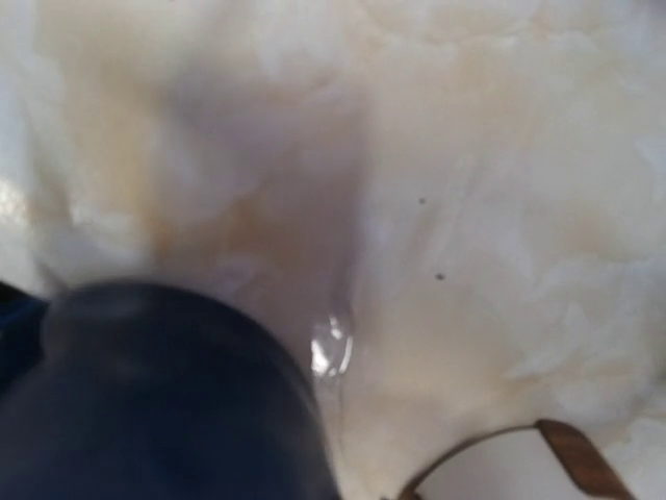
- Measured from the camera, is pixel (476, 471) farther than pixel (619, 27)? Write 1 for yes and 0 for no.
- 1
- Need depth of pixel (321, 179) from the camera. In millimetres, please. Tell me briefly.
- Its depth is about 108 mm.
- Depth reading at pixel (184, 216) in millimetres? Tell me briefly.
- 107 mm.
